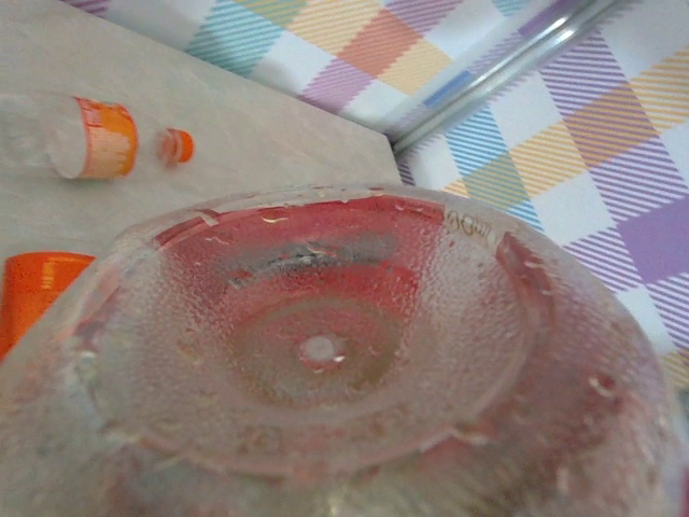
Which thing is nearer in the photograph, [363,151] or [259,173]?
[259,173]

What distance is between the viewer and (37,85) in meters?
0.344

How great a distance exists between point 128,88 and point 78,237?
17.2 centimetres

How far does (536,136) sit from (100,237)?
612 millimetres

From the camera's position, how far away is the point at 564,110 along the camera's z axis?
0.622 meters

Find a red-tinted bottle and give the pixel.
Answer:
(323, 345)

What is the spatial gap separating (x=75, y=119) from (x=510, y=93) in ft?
2.047

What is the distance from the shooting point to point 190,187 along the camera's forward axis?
0.413 meters

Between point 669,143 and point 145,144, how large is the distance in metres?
0.619

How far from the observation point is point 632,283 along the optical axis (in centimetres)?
55.9

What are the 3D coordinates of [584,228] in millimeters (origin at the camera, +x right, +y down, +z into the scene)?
(352, -44, 600)

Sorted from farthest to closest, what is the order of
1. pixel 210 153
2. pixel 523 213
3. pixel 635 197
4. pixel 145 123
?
1. pixel 523 213
2. pixel 635 197
3. pixel 210 153
4. pixel 145 123

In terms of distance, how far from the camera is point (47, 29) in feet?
1.215

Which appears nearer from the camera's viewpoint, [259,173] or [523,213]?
[259,173]

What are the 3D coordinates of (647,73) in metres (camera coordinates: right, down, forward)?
(0.410, -0.247, 0.555)

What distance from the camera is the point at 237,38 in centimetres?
49.5

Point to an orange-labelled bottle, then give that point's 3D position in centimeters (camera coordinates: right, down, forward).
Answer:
(92,137), at (-17.8, -8.8, 30.2)

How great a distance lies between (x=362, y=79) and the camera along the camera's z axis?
62.2cm

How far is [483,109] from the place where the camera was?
708mm
